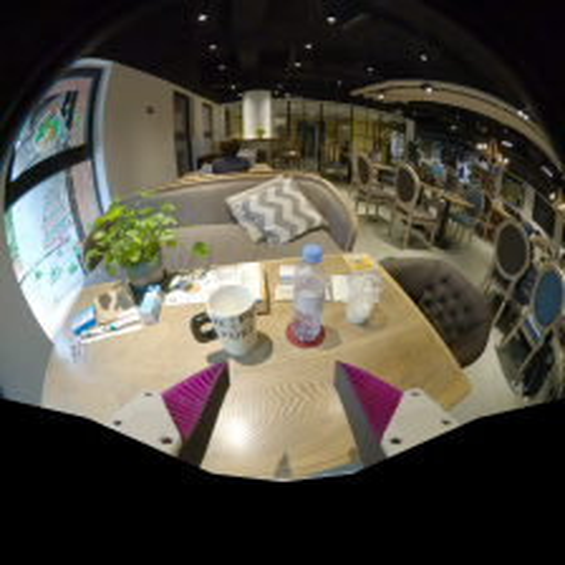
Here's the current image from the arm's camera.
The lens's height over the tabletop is sixteen inches.
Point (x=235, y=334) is three inches above the tabletop.
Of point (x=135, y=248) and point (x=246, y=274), point (x=246, y=274) is lower.
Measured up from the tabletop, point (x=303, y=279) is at six inches.
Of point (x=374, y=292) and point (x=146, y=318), point (x=374, y=292) is higher.
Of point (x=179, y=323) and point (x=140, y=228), point (x=140, y=228) is higher.
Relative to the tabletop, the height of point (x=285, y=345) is zero inches.
